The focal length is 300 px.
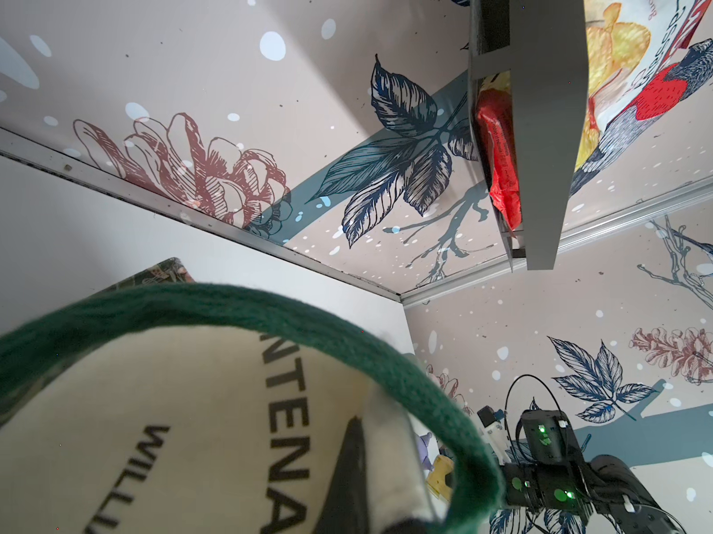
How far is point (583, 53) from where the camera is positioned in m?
0.147

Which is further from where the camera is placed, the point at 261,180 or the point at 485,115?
the point at 261,180

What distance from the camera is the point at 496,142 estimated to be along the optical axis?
7.62 inches

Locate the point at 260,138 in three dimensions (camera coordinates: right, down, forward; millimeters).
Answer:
(-109, -138, 345)

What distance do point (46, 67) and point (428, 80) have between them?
13.29 inches

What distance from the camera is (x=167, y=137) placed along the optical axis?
12.36 inches

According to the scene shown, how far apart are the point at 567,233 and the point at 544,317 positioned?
0.221 m

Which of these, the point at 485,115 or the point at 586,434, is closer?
the point at 485,115

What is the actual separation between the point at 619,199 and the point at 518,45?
2.480ft

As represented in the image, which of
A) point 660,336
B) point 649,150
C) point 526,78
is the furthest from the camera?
point 660,336

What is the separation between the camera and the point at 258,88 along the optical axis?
11.56 inches

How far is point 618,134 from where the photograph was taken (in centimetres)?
48.3

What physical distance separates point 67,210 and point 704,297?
1.098m

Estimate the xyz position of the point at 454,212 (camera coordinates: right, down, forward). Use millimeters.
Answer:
(202, -105, 606)

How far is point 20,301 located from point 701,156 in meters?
1.057

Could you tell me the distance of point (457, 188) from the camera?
20.97 inches

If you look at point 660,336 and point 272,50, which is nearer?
point 272,50

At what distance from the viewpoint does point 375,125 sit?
36.8cm

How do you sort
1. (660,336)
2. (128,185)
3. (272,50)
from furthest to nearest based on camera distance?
(660,336), (128,185), (272,50)

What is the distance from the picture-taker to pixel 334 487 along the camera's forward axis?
7.4cm

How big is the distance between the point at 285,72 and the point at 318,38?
0.043 meters

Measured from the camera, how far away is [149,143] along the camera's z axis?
1.029 ft

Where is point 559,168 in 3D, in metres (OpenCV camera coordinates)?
(0.141, -0.064, 0.203)
